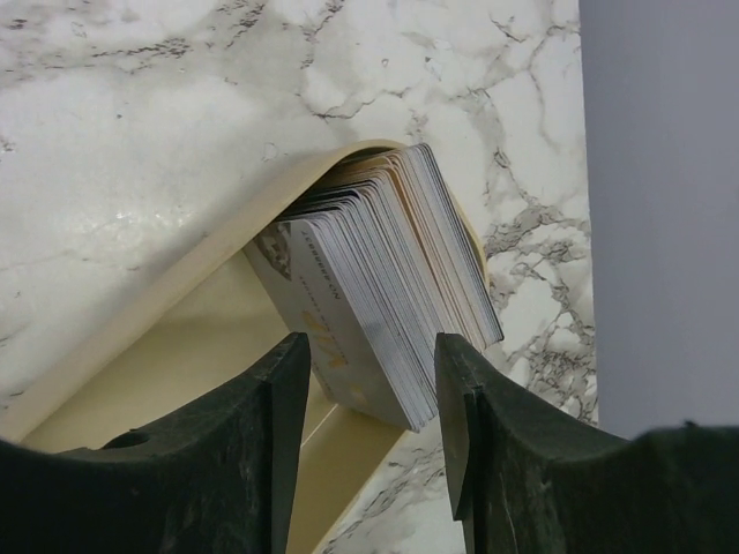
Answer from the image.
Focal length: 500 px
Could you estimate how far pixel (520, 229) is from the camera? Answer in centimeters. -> 29.2
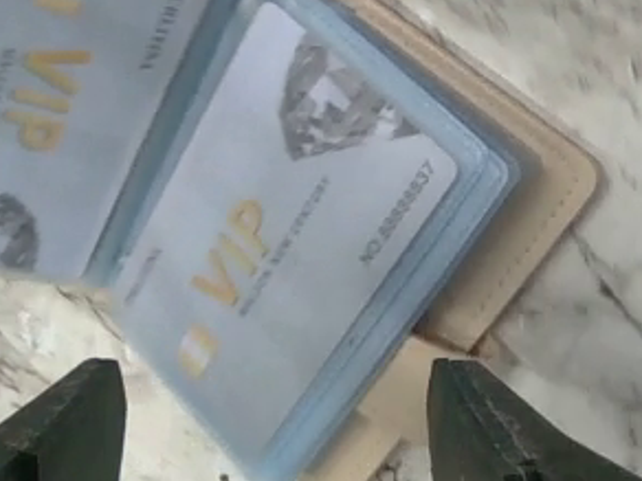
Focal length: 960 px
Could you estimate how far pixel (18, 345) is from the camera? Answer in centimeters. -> 26.5
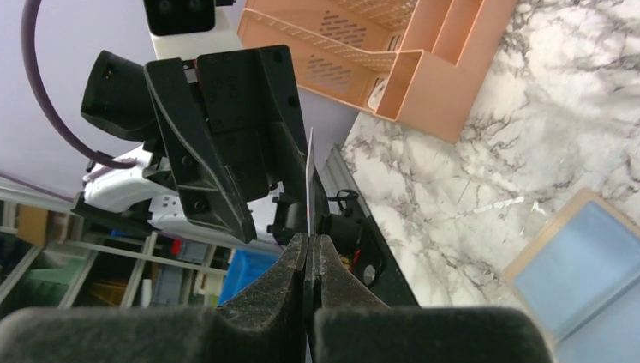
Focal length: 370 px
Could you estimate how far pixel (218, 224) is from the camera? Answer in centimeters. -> 21.6
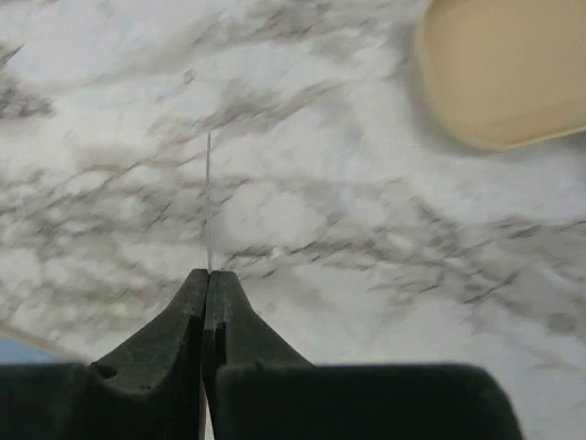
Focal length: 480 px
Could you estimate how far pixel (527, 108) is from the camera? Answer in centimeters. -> 30.3
